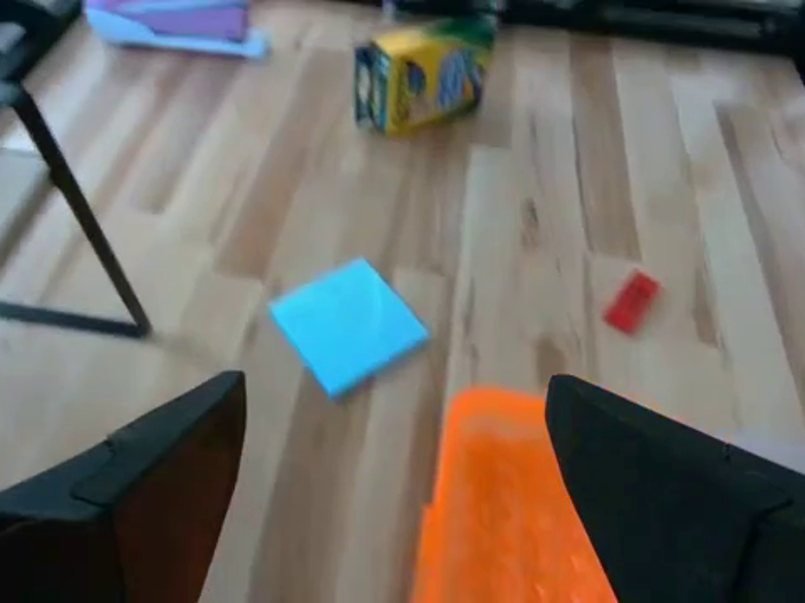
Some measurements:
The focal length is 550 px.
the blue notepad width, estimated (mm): 74
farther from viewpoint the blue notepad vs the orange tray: blue notepad
